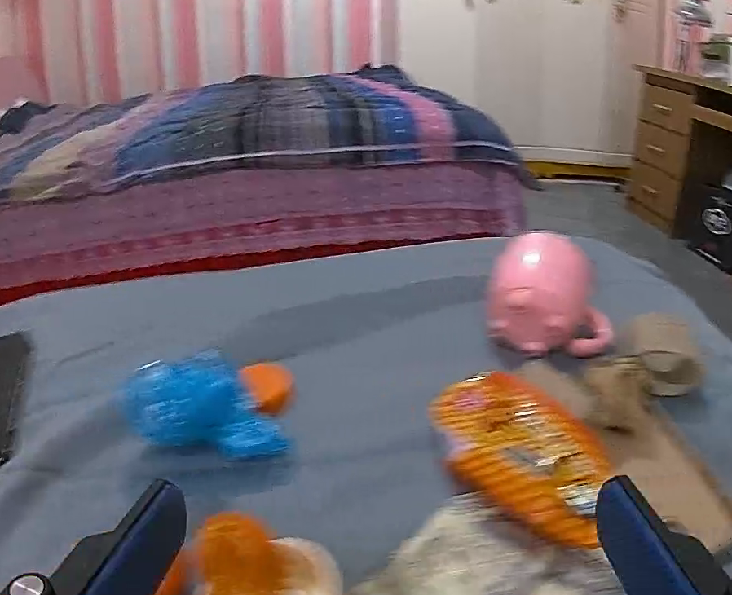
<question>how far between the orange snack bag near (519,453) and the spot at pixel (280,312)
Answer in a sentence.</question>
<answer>In the real scene, the orange snack bag near (519,453) and the spot at pixel (280,312) are separated by 22.1 cm, point to point.</answer>
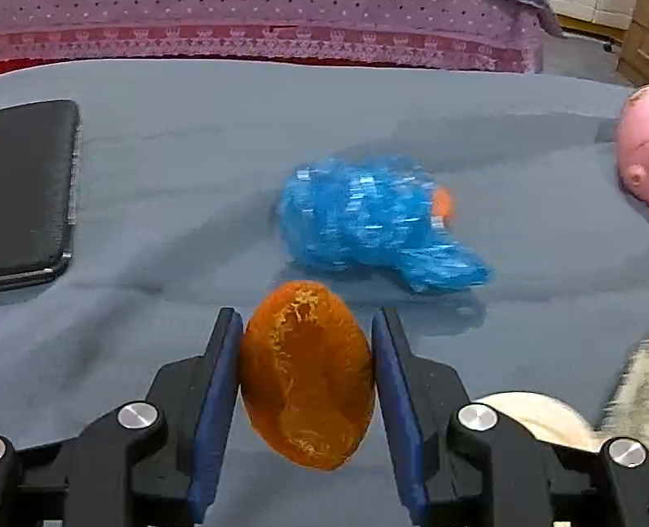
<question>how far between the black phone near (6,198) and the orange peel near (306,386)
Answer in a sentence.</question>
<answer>In the real scene, the black phone near (6,198) and the orange peel near (306,386) are separated by 21.7 cm, point to point.</answer>
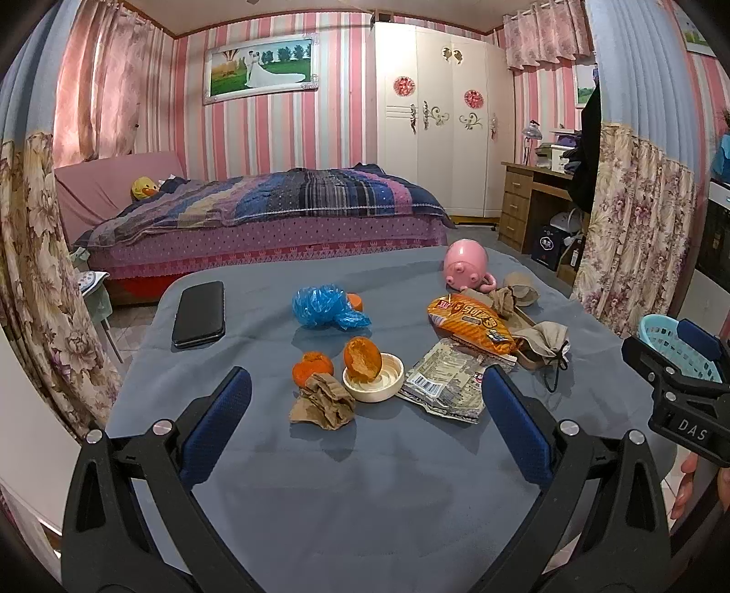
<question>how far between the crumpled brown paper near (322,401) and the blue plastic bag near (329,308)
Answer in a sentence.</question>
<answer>In the real scene, the crumpled brown paper near (322,401) and the blue plastic bag near (329,308) are separated by 13.7 cm, point to point.</answer>
